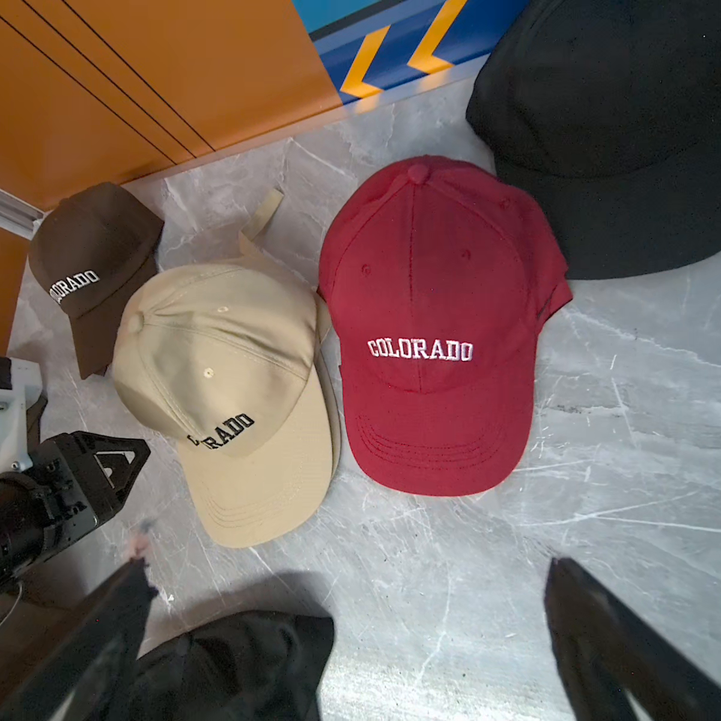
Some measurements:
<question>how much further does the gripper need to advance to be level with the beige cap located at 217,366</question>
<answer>Approximately 0.245 metres.</answer>
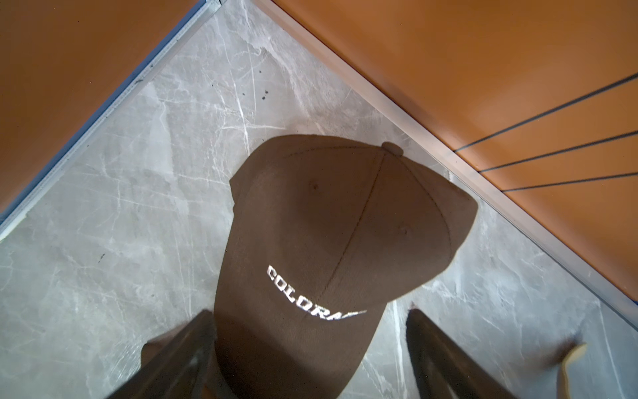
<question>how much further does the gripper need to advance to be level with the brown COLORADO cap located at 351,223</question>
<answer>Approximately 0.047 metres.</answer>
